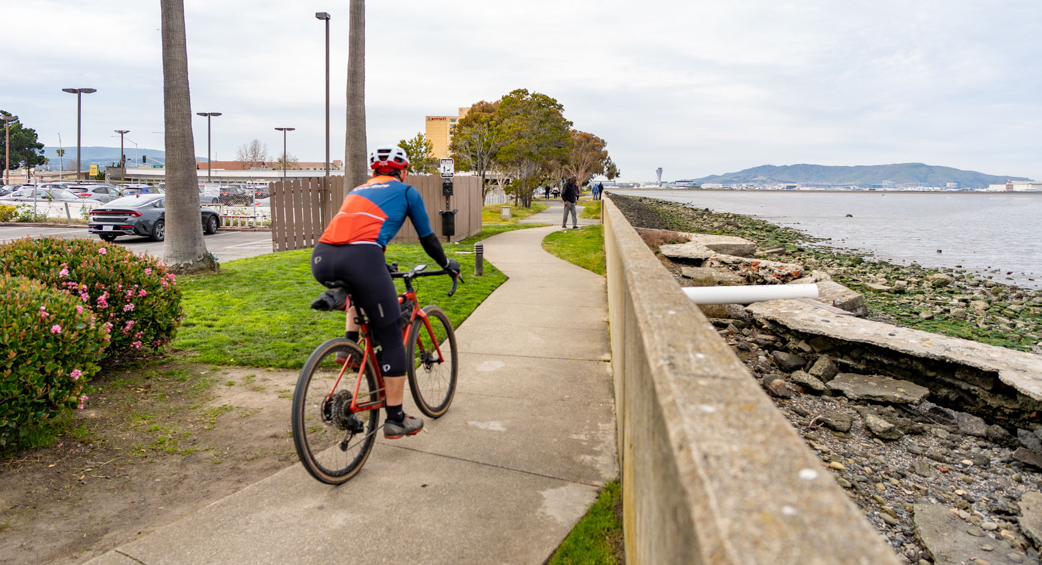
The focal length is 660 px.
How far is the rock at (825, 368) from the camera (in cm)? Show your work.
Edge pixels: (828, 356), (811, 375)
Physical size ≈ 27.4 cm
Size in the image = √((828 − 811)² + (375 − 356)²) = 25 px
Distance from the camera = focal length × physical size ÷ size in the image = 660 × 27.4 ÷ 25 = 723.4 cm
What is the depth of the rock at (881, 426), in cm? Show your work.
Edge pixels: (865, 415), (902, 436)
Physical size ≈ 35.8 cm
Size in the image = √((902 − 865)² + (436 − 415)²) = 43 px
Distance from the camera = focal length × physical size ÷ size in the image = 660 × 35.8 ÷ 43 = 549.5 cm
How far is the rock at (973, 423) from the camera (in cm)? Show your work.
Edge pixels: (956, 421), (987, 427)
Physical size ≈ 28.1 cm
Size in the image = √((987 − 956)² + (427 − 421)²) = 32 px
Distance from the camera = focal length × physical size ÷ size in the image = 660 × 28.1 ÷ 32 = 579.6 cm
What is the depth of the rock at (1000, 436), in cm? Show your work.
Edge pixels: (986, 430), (1019, 442)
Physical size ≈ 30.5 cm
Size in the image = √((1019 − 986)² + (442 − 430)²) = 35 px
Distance from the camera = focal length × physical size ÷ size in the image = 660 × 30.5 ÷ 35 = 575.1 cm
